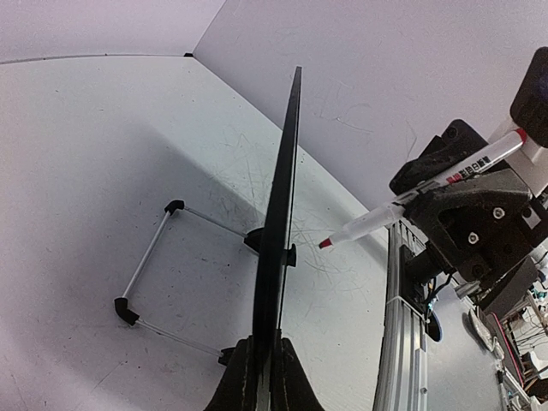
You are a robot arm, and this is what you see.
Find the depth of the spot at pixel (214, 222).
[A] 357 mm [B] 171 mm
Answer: [A]
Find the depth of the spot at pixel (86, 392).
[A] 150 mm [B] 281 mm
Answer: [A]
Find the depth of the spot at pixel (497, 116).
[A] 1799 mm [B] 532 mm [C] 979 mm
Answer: [B]
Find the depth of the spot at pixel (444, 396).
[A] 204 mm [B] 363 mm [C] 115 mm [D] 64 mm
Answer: [B]
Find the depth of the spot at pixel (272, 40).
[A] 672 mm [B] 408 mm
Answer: [A]
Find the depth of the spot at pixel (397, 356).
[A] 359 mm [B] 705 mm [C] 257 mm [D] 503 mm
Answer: [A]
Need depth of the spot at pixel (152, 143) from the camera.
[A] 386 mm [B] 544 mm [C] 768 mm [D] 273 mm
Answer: [A]
